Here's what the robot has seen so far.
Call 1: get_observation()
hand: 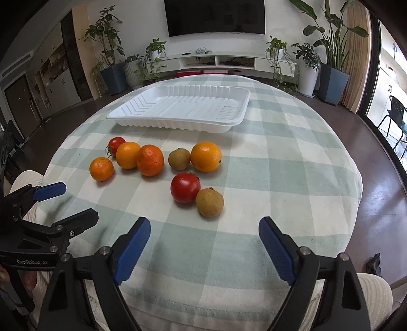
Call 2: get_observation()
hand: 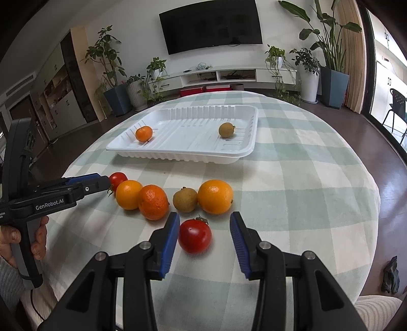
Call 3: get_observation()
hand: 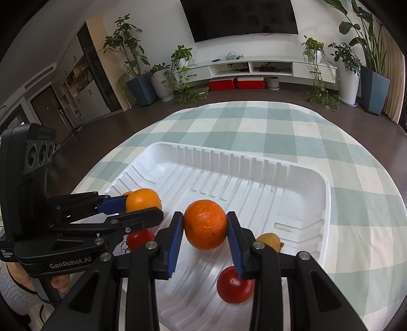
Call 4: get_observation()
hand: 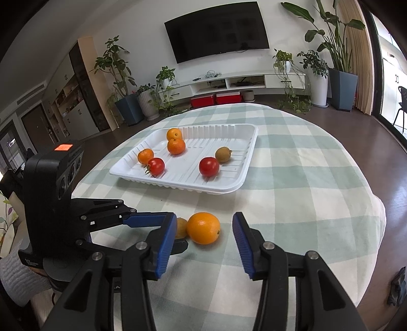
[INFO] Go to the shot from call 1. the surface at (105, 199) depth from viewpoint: 0.172 metres
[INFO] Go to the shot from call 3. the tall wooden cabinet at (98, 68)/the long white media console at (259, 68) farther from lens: The tall wooden cabinet
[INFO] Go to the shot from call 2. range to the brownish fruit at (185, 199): 0.156 metres
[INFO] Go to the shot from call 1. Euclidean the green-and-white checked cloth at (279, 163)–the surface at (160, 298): 0.201 metres
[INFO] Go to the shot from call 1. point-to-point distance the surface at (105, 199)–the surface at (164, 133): 0.147 metres
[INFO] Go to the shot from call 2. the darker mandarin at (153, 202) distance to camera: 0.149 metres
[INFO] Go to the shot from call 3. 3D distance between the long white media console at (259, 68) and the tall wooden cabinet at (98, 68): 2.798 metres
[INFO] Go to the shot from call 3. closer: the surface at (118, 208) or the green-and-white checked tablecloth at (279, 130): The surface at (118, 208)
